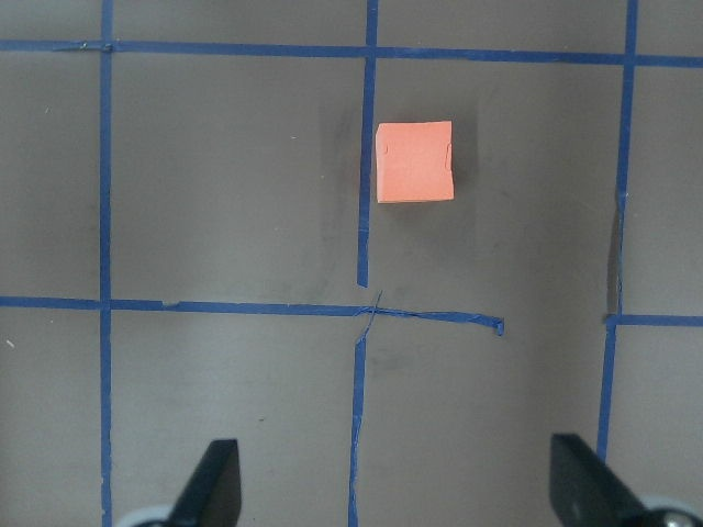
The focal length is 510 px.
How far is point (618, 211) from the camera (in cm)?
47.2
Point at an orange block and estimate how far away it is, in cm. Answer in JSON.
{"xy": [413, 150], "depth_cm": 41.3}
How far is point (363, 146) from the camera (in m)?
0.470
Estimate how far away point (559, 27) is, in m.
0.458
